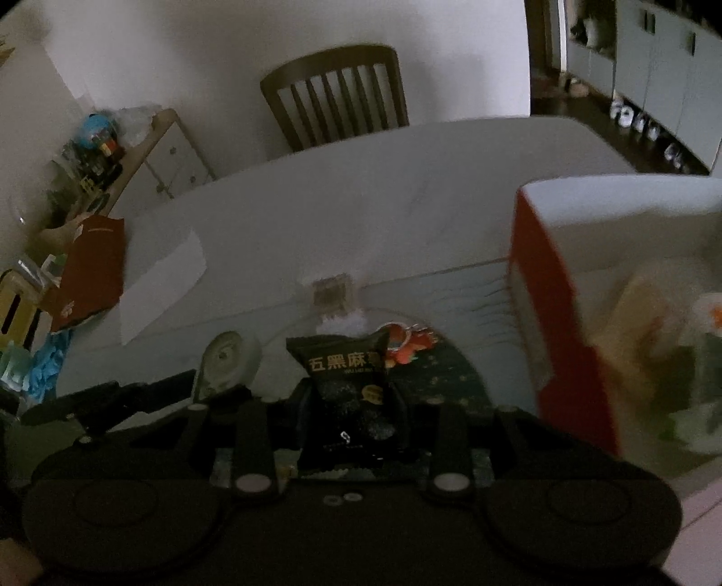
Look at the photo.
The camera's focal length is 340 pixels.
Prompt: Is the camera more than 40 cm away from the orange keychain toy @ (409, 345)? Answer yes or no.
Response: no

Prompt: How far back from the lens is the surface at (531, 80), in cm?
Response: approximately 195.3 cm

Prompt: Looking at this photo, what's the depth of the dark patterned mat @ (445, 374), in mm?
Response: approximately 254 mm

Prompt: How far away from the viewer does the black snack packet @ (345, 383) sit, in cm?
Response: approximately 13.8 cm

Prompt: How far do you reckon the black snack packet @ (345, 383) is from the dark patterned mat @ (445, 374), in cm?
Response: approximately 13.9 cm

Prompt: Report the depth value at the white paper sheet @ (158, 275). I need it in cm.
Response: approximately 43.2 cm

